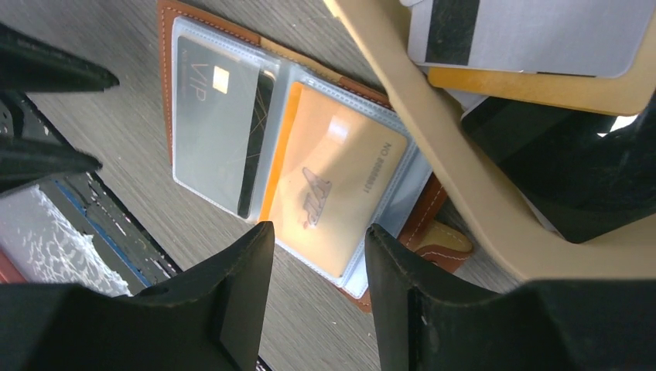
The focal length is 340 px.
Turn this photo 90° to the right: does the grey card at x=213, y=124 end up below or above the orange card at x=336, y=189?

above

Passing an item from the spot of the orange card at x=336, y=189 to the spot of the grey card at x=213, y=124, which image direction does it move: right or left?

left

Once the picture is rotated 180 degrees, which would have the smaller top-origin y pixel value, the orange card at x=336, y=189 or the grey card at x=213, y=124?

the orange card

